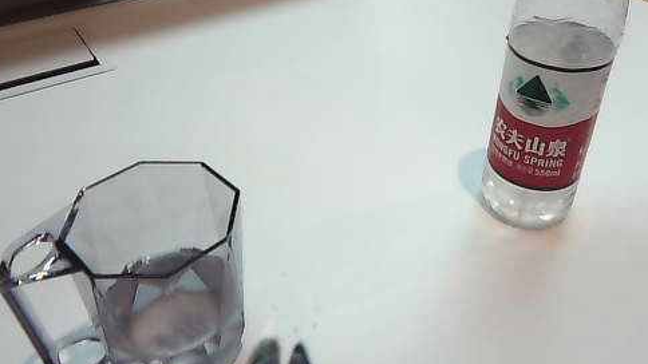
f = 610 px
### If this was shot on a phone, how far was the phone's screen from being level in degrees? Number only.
49

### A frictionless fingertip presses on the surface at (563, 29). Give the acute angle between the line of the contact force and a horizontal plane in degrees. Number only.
10

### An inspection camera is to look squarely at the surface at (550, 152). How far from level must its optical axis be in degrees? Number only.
1

